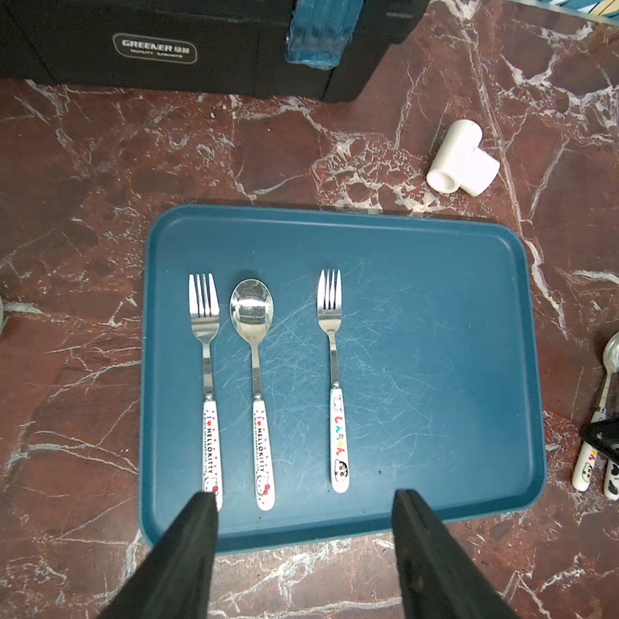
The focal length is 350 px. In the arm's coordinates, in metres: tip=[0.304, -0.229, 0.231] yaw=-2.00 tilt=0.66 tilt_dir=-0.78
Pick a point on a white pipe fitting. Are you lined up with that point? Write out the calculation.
White pipe fitting: at (465, 168)
Going straight down, the gripper lands at: (241, 408)
Error right in the picture: about 0.211 m
Error up in the picture: about 0.214 m
Picture right, in the arm's axes = (cos(yaw), sin(yaw)) = (cos(-2.00), sin(-2.00)) = (-0.416, -0.909)
Picture up, in the arm's axes = (-sin(yaw), cos(yaw)) = (0.909, -0.416)
Move = error right * picture right + error up * picture up = 0.211 * (-0.416, -0.909) + 0.214 * (0.909, -0.416) = (0.107, -0.281) m
New position = tip + move = (0.304, -0.229) + (0.107, -0.281) = (0.411, -0.510) m
Length of the move = sqrt(0.107^2 + (-0.281)^2) = 0.301 m
Lined up (within 0.02 m)? 0.301 >= 0.02, so no
